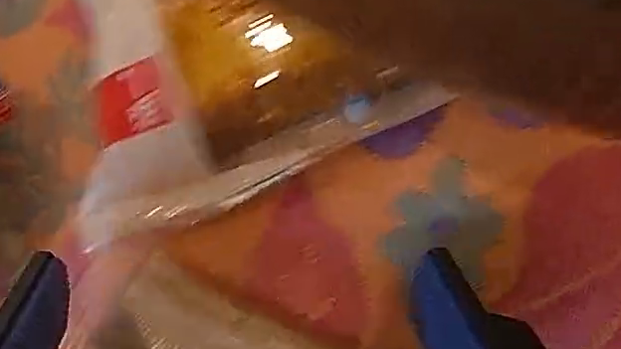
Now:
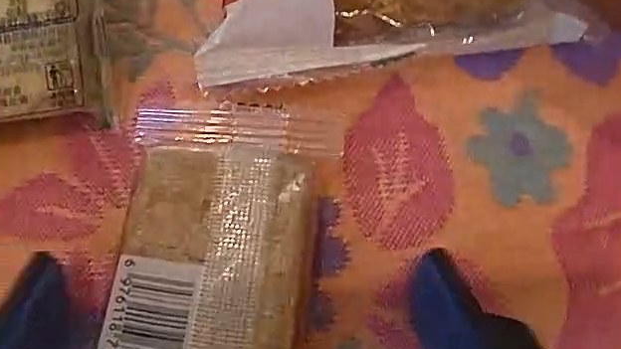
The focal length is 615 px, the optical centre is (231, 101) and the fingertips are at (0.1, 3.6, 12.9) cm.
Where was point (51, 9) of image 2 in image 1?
out of view
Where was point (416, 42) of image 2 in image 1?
[303, 146]
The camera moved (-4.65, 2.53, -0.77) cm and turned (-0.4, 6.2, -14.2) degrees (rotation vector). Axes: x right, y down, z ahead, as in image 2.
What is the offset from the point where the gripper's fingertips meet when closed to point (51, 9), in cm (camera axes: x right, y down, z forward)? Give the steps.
Match in image 1: out of view, so can't triangulate
Estimated depth ≈ 13.4 cm
Right of the camera ≈ -4.1 cm
Down from the camera ≈ -2.1 cm
From the fingertips = (right, down, depth) - fingertips = (-4.1, -2.1, 13.4) - (0.1, 3.6, 12.9) = (-4.2, -5.7, 0.5) cm
Between the fingers? no
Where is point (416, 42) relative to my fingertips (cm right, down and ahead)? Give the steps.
Match in image 1: (303, 146)
Lens distortion: small
Without the rotation = (303, 146) rotated by (0.4, -6.2, 14.2) degrees = (224, 149)
Shift in x = 224 - 416 = -192 px
Pixels from centre = 224 - 231 = -7 px
Depth = (focal length × move right - pixels from centre × move ahead) / shift = (615 × (-4.65) - (-7) × (-0.77)) / (-192) = (-2859.75 - 5.39) / (-192) = -2865.14 / (-192) = 14.9 cm
Right of the camera = (x - centre x) × depth / focal length = (416 - 231) × 14.9 / 615 = 4.5 cm
Down from the camera = (y - centre y) × depth / focal length = (42 - 101) × 14.9 / 615 = -1.4 cm
From the fingertips = (right, down, depth) - fingertips = (4.5, -1.4, 14.9) - (0.1, 3.6, 12.9) = (4.4, -5.0, 2.0) cm
Between the fingers? no
